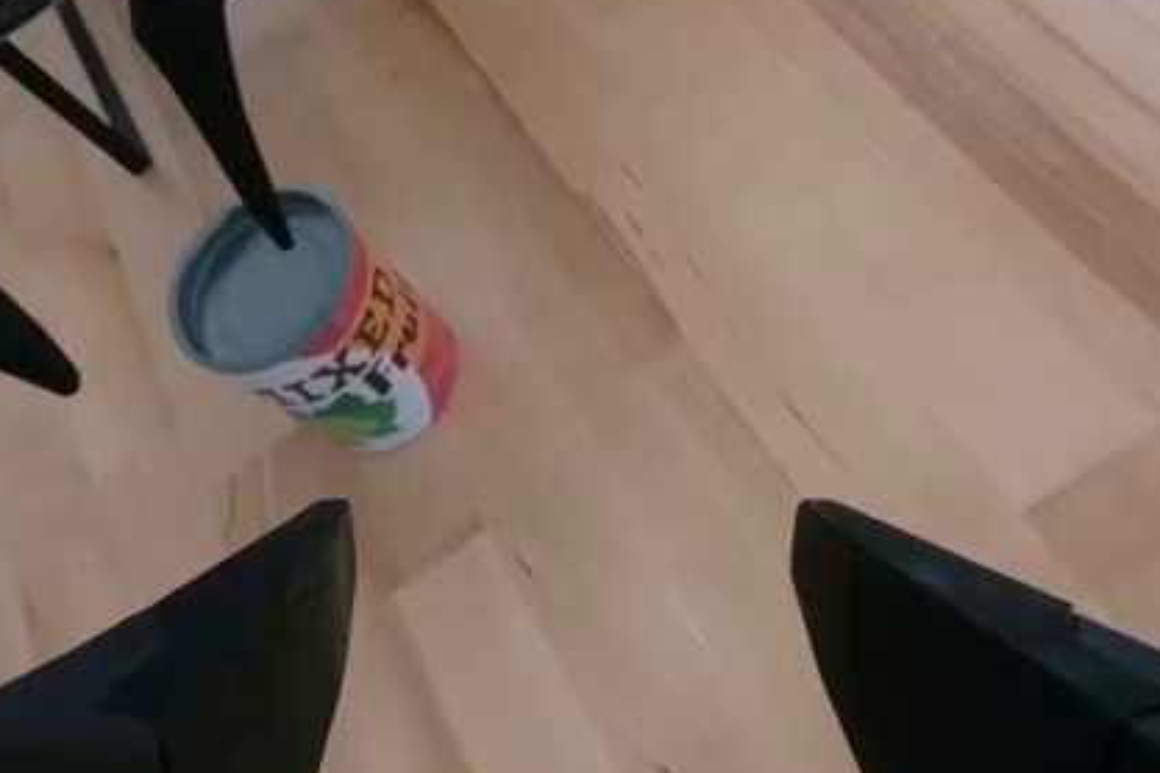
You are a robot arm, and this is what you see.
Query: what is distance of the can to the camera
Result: 10.5 in.
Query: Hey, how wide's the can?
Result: 2.2 in.
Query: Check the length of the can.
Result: 3.9 in.
